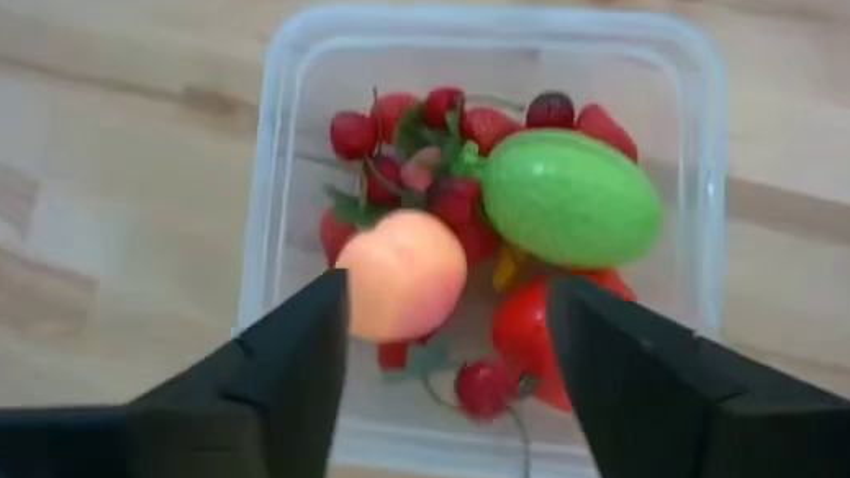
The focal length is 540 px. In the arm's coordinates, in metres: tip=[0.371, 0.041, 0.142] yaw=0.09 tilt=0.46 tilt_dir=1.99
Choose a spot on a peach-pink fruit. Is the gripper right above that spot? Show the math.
Peach-pink fruit: pixel (402, 275)
Spot straight below the gripper: (481, 265)
Error right in the image ~ -0.029 m
Error up in the image ~ -0.002 m
Image right, in the arm's axes = (cos(yaw), sin(yaw)) = (cos(0.09), sin(0.09)) = (0.996, 0.090)
Image up, in the arm's axes = (-sin(yaw), cos(yaw)) = (-0.090, 0.996)
Move = error right * image right + error up * image up = -0.029 * (0.996, 0.090) + (-0.002) * (-0.090, 0.996) = (-0.029, -0.005) m
Target = tip + move = (0.371, 0.041) + (-0.029, -0.005) = (0.342, 0.036) m
Length of the move = sqrt((-0.029)**2 + (-0.005)**2) = 0.029 m
Lined up (within 0.02 m)? 0.029 >= 0.02, so no
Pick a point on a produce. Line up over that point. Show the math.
Produce: pixel (569, 202)
Spot straight below the gripper: (481, 265)
Error right in the image ~ 0.033 m
Error up in the image ~ 0.025 m
Image right, in the arm's axes = (cos(yaw), sin(yaw)) = (cos(0.09), sin(0.09)) = (0.996, 0.090)
Image up, in the arm's axes = (-sin(yaw), cos(yaw)) = (-0.090, 0.996)
Move = error right * image right + error up * image up = 0.033 * (0.996, 0.090) + 0.025 * (-0.090, 0.996) = (0.031, 0.028) m
Target = tip + move = (0.371, 0.041) + (0.031, 0.028) = (0.402, 0.069) m
Length of the move = sqrt(0.031**2 + 0.028**2) = 0.042 m
Already lined up (within 0.02 m)? 0.042 >= 0.02, so no
